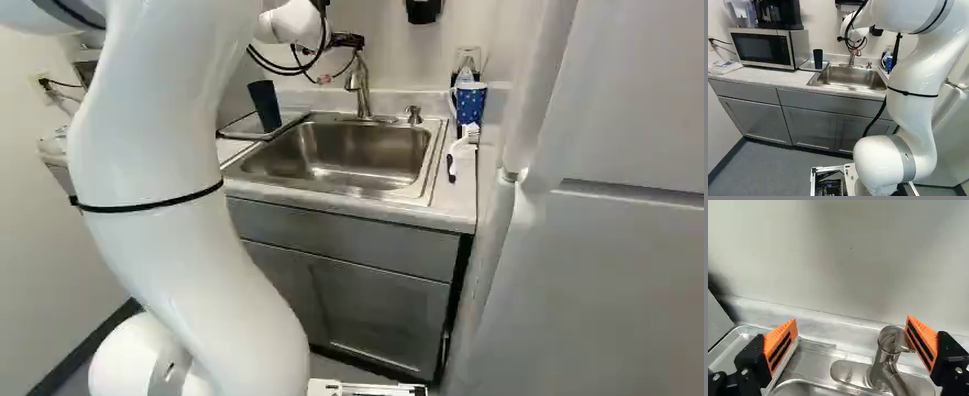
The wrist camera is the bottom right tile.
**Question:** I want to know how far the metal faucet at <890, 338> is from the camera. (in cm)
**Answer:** 23.6cm

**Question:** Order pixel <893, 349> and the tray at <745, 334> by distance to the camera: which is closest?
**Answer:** pixel <893, 349>

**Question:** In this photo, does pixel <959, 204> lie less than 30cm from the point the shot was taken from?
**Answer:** yes

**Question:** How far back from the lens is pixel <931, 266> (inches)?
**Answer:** 9.8in

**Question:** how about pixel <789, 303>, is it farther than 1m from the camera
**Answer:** no

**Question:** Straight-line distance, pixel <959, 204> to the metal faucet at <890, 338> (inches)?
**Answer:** 9.3in

